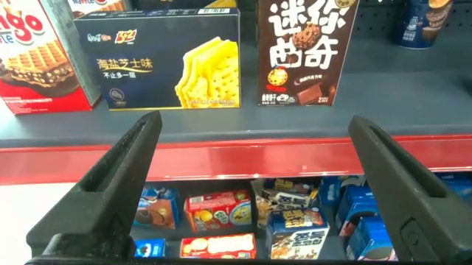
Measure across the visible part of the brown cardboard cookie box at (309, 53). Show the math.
True span ≈ 9.1 cm
Endpoints: (258, 53), (346, 53)
Span in pixels = 346 − 258 = 88 px
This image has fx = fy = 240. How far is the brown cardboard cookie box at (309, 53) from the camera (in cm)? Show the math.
Depth = focal length × true span / span in pixels = 240 × 9.1 / 88 = 24.8 cm
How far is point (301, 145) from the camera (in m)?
0.250
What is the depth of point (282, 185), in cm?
50.2
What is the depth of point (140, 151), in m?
0.097
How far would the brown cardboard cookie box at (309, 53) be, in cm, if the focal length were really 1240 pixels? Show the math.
Depth = focal length × true span / span in pixels = 1240 × 9.1 / 88 = 128.2 cm
